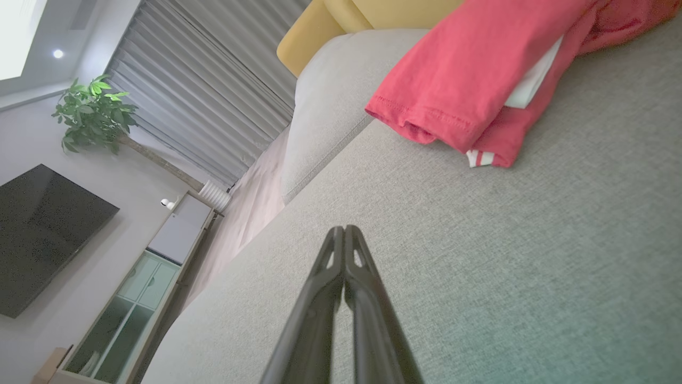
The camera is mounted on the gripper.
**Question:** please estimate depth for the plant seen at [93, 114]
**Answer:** About 100.1 in.

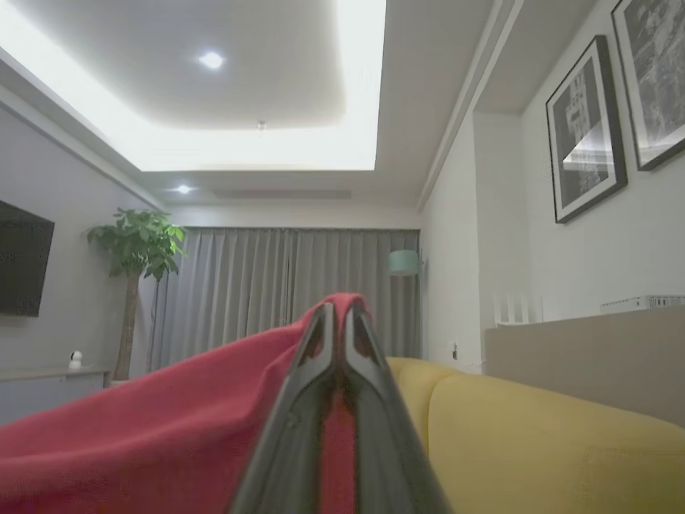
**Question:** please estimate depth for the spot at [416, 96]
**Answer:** About 92.6 in.

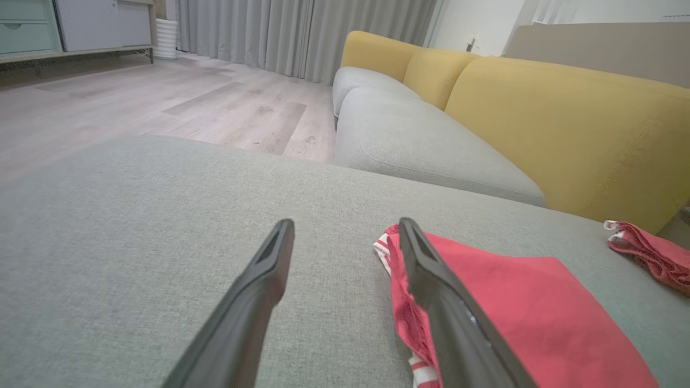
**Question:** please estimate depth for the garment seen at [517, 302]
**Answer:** About 8.1 in.

